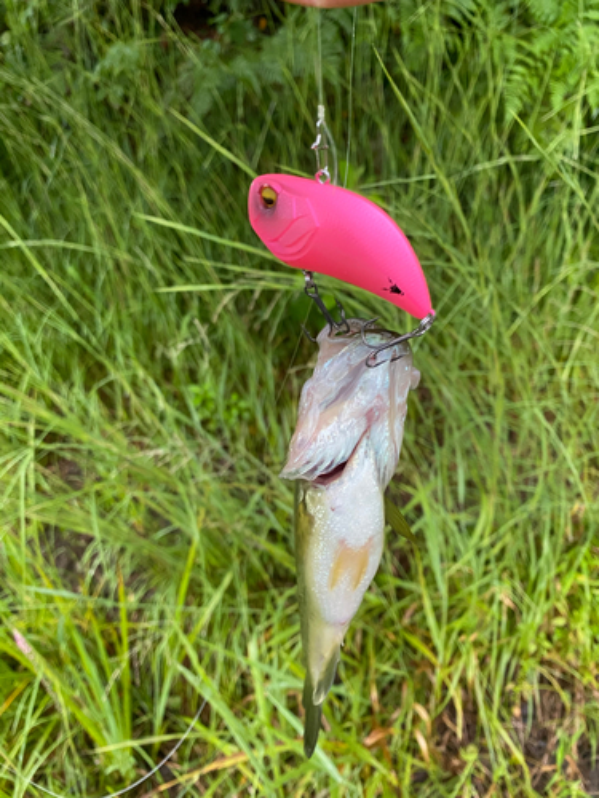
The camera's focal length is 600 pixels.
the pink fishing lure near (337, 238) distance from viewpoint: 19.0 centimeters
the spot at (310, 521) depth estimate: 22.6 centimeters
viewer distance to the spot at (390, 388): 21.1 centimeters
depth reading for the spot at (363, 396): 20.9 centimeters
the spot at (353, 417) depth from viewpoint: 21.1 centimeters
